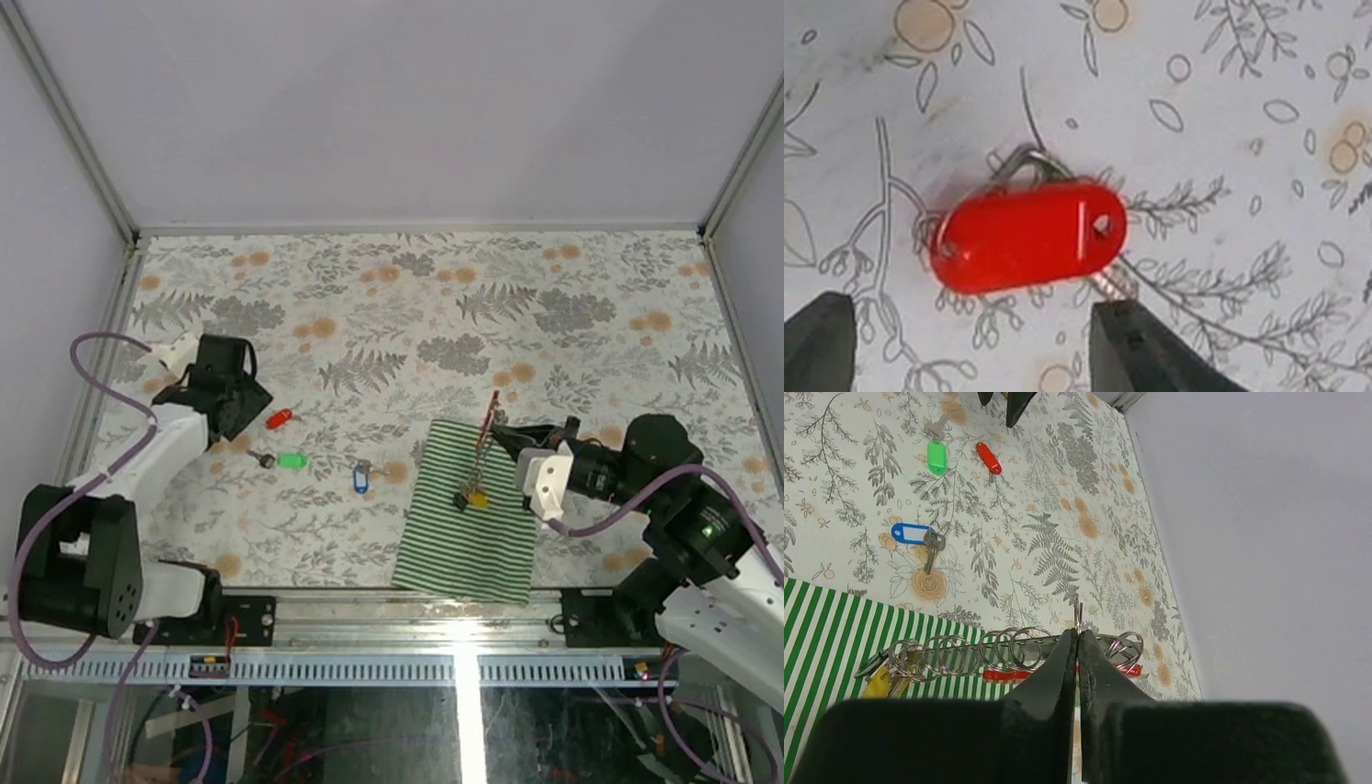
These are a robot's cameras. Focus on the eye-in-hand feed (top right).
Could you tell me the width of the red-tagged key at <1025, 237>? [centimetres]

2.9 cm.

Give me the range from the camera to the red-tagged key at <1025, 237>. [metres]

0.203 m.

